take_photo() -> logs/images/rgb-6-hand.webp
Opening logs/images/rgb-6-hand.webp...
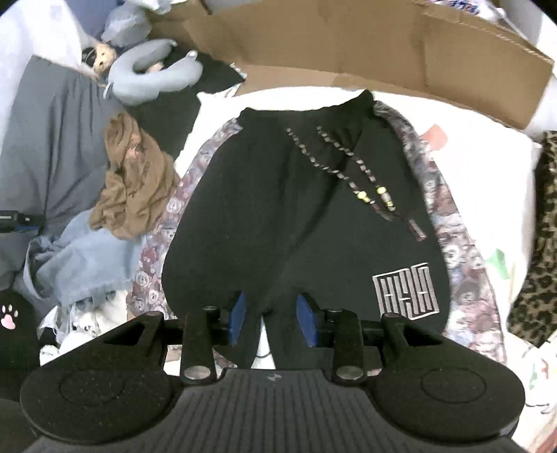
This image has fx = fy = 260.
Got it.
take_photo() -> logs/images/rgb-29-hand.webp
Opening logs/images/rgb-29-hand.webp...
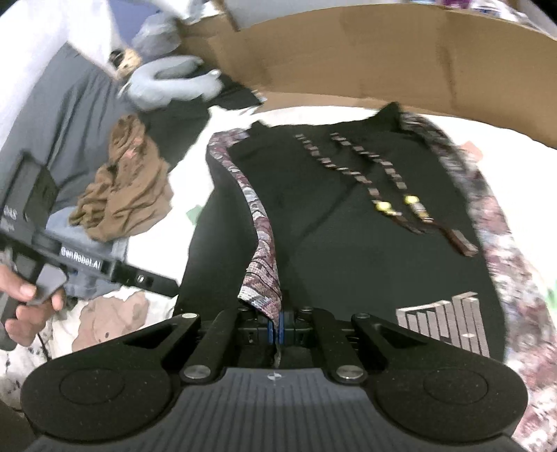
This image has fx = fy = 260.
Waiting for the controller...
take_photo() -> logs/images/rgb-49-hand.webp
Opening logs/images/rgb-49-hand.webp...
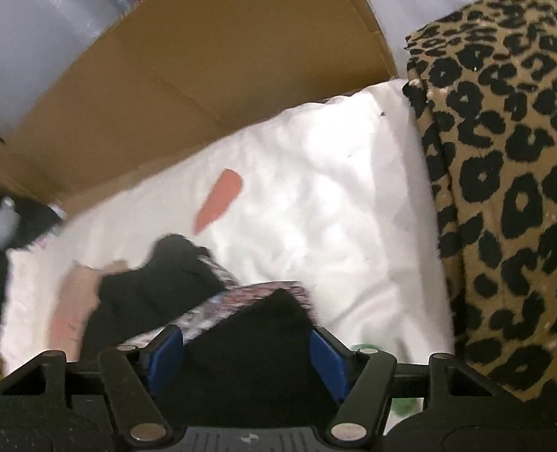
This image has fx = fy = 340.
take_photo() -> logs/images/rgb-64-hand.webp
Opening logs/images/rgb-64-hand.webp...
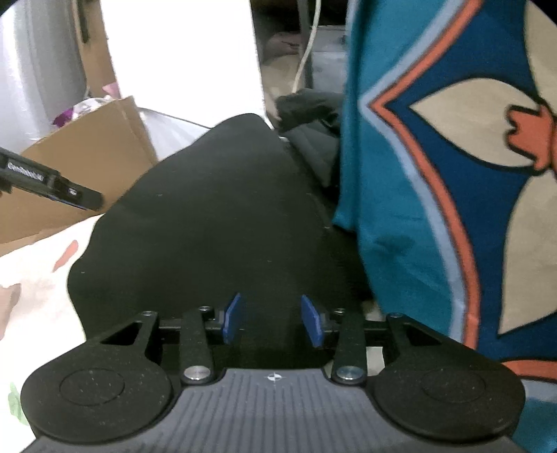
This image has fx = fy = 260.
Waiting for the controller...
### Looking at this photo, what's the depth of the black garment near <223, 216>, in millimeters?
222

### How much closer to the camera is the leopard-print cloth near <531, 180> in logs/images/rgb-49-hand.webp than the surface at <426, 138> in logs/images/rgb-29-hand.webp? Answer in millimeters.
181

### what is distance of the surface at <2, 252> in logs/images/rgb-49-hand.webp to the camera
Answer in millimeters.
560

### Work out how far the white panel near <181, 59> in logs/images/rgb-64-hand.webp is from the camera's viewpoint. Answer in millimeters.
315

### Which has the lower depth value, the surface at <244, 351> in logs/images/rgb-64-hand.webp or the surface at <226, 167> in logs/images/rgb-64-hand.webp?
surface at <244, 351> in logs/images/rgb-64-hand.webp

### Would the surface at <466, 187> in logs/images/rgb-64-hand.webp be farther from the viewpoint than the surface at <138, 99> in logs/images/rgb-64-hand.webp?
Nope

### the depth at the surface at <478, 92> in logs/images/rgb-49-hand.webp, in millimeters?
157

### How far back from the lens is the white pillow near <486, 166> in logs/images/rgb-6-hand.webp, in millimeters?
322

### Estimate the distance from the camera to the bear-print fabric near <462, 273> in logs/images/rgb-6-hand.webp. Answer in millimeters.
304

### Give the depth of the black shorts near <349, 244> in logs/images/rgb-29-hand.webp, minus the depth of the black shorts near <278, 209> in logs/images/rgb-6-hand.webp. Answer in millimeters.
-157

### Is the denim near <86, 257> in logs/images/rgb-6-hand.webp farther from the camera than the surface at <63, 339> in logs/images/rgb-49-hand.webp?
Yep

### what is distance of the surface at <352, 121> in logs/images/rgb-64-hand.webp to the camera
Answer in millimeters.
164

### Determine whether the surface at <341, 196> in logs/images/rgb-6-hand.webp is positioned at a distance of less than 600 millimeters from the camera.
Yep

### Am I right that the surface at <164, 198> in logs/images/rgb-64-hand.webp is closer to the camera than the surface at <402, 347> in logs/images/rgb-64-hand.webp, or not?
Nope

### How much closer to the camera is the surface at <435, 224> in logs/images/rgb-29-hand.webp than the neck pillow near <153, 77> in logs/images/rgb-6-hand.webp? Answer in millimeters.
256

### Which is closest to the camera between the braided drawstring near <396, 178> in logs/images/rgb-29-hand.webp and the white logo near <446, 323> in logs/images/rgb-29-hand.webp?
white logo

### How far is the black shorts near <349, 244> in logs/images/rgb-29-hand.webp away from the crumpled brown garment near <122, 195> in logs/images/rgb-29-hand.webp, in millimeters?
426

